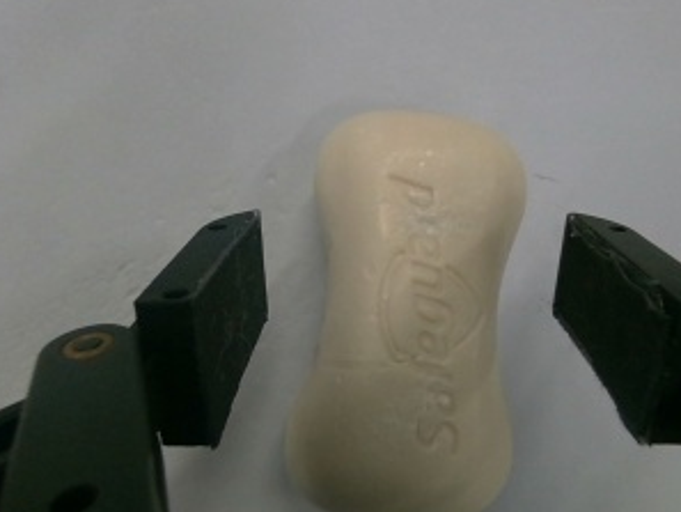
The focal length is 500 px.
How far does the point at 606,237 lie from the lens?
88 mm

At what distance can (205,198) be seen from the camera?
134mm

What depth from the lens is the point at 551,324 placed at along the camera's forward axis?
0.134m

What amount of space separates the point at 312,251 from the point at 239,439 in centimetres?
5.1

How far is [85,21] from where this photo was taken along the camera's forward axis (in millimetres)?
139

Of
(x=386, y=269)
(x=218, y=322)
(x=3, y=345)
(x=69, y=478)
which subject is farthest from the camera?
(x=3, y=345)

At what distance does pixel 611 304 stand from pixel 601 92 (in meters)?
0.090

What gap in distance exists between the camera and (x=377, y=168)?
0.348ft

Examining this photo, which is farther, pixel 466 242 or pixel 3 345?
pixel 3 345

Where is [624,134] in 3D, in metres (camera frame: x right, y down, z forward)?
(0.086, -0.037, 0.143)

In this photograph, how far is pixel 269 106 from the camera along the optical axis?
0.453 ft

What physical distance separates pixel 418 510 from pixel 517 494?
0.043 metres

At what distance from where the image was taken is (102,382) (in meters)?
0.066

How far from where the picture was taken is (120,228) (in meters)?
0.132

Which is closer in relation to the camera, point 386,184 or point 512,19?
point 386,184

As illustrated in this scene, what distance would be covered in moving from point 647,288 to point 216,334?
0.225 feet

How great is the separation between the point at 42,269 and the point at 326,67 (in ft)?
0.298

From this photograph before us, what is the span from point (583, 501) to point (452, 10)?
0.143 m

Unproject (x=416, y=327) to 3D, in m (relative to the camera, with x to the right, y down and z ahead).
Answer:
(0.016, 0.015, 0.101)

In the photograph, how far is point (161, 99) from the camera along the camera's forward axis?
0.137 m

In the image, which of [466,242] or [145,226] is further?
[145,226]

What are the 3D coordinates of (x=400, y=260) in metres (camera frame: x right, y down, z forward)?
(0.013, 0.001, 0.103)

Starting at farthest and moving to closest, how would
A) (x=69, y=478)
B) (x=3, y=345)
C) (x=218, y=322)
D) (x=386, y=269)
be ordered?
(x=3, y=345) → (x=386, y=269) → (x=218, y=322) → (x=69, y=478)
